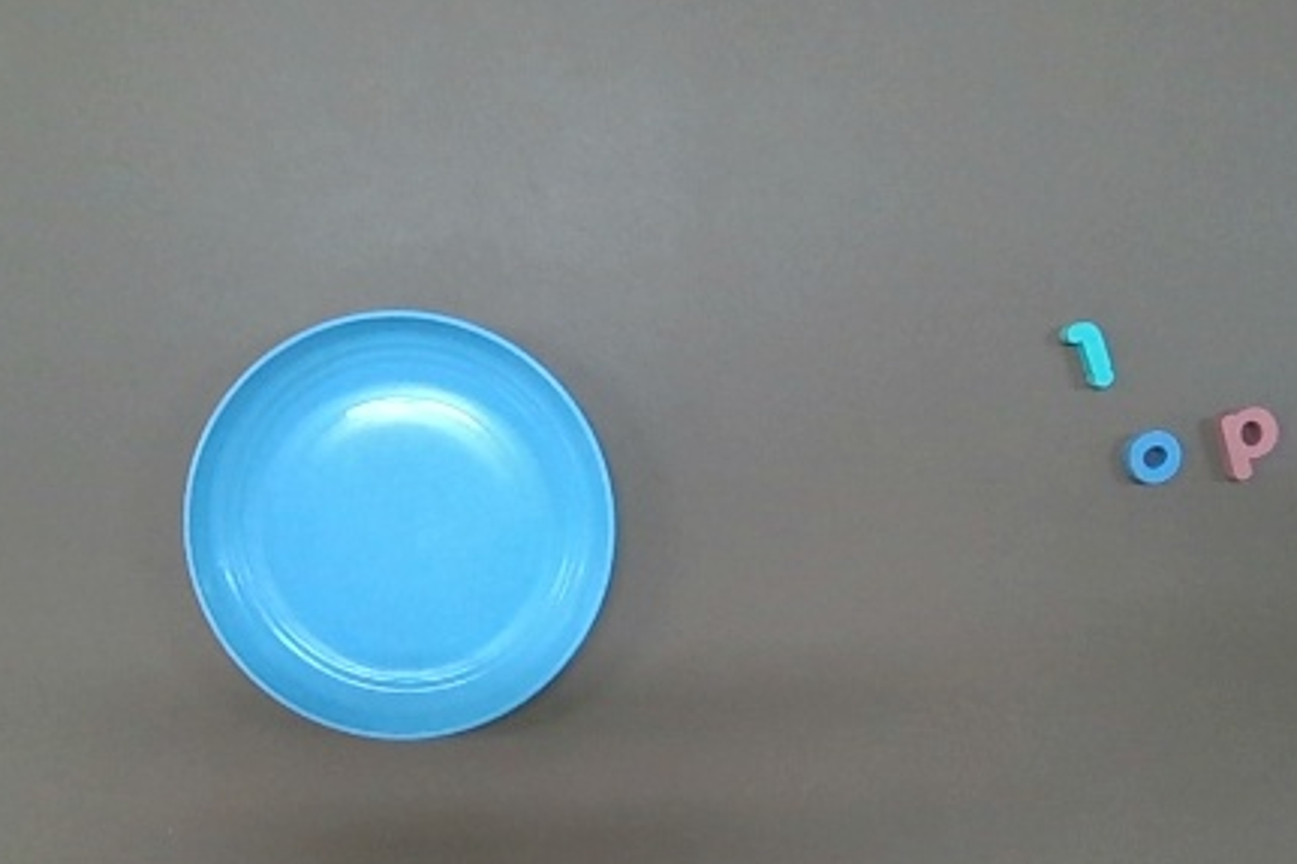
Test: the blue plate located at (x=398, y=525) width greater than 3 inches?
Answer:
yes
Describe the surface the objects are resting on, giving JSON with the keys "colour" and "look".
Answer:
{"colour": "grey", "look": "plain and flat"}
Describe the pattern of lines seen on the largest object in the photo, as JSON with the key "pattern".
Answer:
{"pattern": "concentric rings"}
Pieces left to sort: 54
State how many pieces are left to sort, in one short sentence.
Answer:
There are 54 pieces left to sort.
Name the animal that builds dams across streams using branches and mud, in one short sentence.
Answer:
The beaver builds dams across streams using branches and mud.
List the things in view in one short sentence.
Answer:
There is a blue plate, a turquoise hook-shaped piece, a blue ring-shaped piece and a pink piece shaped like a letter P.
